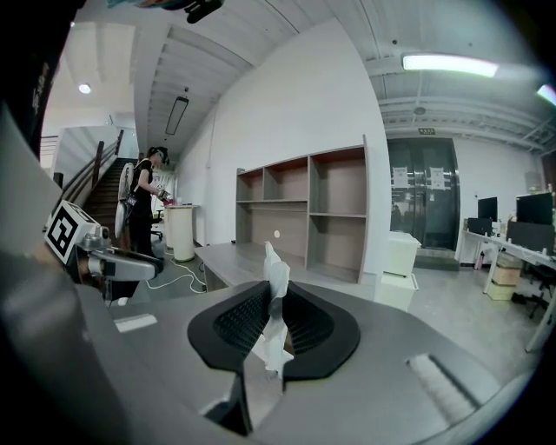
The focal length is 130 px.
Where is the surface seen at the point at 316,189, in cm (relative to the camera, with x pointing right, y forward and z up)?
(19.0, 63.0, 14.3)

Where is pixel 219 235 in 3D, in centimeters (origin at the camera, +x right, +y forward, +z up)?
(-70.9, 148.5, -21.0)

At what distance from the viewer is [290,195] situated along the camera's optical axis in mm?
803

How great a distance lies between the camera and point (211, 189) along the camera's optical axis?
161.0 centimetres

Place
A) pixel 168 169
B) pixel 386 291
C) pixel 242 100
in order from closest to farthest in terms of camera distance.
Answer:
pixel 386 291 → pixel 242 100 → pixel 168 169

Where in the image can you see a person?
[143,205]

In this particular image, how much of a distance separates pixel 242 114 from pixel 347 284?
1666mm

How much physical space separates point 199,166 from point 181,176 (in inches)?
77.31

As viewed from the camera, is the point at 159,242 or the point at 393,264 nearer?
the point at 393,264

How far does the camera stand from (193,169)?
7.446 ft

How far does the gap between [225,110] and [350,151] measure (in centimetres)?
186.1

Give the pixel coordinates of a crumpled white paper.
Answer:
(272, 304)

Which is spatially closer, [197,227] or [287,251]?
[287,251]

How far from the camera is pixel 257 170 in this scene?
2.729 ft

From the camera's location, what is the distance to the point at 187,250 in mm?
1501

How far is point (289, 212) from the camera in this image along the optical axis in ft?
2.648

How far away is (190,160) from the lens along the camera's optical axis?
8.132ft

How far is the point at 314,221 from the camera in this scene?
63.2 centimetres

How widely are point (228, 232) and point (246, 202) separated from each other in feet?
1.925
